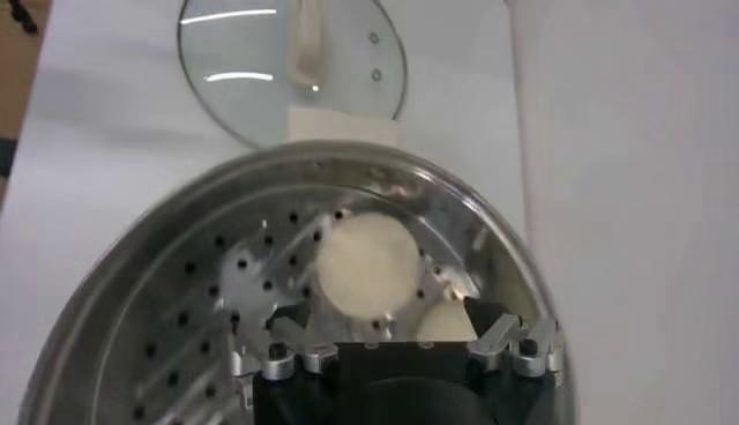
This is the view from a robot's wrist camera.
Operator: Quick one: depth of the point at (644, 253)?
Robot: It's 40.4 cm away.
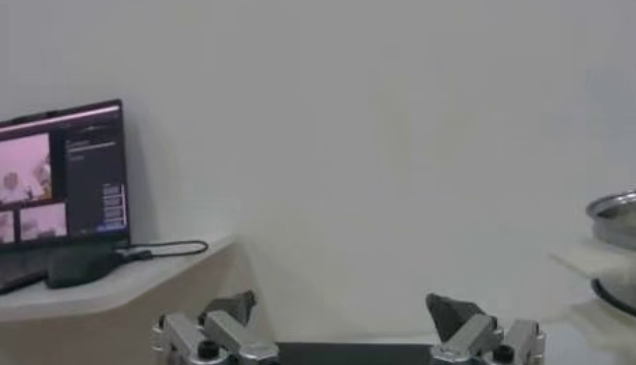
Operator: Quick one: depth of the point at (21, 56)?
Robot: It's 87.2 cm away.
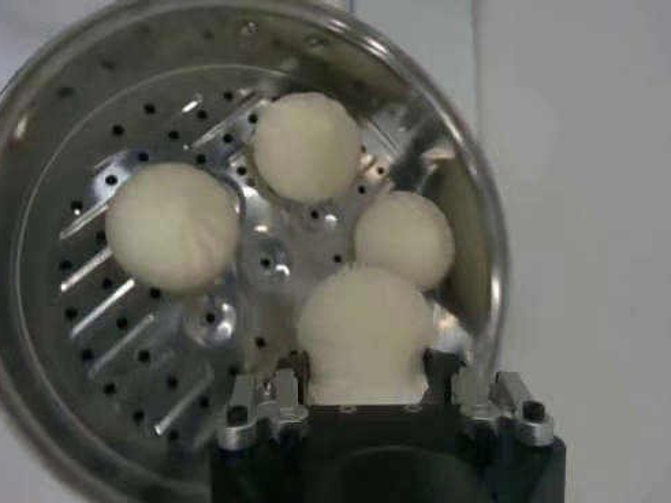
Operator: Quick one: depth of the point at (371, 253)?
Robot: It's 31.5 cm away.
